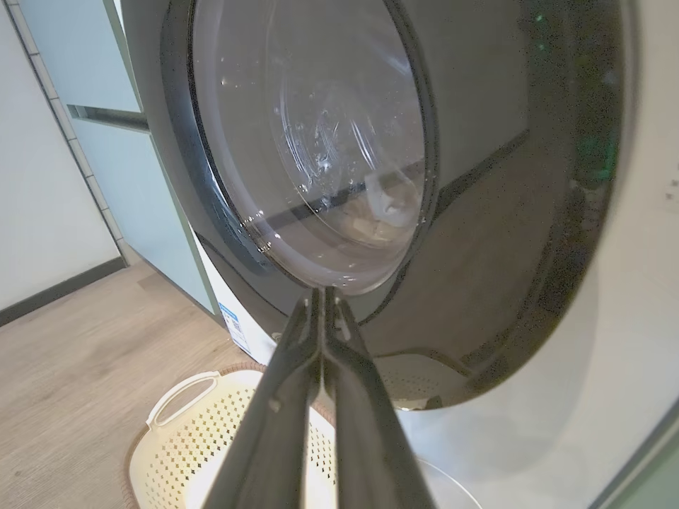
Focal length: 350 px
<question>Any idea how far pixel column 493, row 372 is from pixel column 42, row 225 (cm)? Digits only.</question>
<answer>127.0</answer>
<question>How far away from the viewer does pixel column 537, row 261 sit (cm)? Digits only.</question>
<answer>13.8</answer>
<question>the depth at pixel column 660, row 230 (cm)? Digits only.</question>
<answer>14.2</answer>
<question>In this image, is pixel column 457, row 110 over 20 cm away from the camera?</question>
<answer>No</answer>
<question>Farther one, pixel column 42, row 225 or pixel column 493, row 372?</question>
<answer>pixel column 42, row 225</answer>
